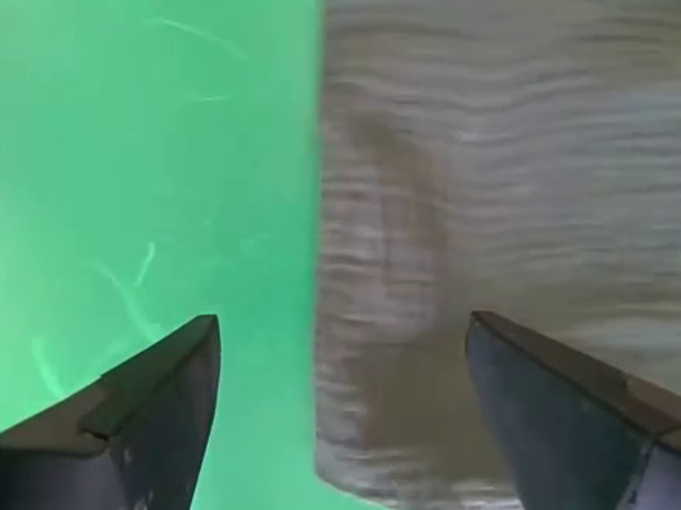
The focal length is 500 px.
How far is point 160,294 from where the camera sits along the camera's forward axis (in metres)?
0.17

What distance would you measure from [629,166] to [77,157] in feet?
0.62

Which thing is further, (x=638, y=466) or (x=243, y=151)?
(x=243, y=151)

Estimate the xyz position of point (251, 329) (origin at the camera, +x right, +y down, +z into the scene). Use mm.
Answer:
(-32, 26, 175)

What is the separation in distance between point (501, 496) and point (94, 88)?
195 mm

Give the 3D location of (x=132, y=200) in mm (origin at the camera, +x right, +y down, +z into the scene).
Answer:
(-74, -19, 173)

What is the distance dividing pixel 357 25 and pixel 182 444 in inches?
5.82

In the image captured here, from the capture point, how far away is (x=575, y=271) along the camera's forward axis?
17.3 cm

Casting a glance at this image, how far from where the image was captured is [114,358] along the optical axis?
17.3 centimetres

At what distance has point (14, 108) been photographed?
17.1cm

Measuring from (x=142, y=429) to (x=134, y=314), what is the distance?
12.0cm

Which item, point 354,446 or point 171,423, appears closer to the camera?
point 171,423

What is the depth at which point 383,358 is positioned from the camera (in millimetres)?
169

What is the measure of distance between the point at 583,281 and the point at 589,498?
113 mm

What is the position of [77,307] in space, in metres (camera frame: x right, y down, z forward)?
(-0.095, 0.019, 0.172)

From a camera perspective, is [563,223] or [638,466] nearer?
[638,466]

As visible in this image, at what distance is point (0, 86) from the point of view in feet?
0.56

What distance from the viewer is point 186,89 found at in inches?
6.81

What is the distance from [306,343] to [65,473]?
0.13m

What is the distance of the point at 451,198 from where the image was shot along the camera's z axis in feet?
0.57

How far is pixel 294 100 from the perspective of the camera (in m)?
0.17
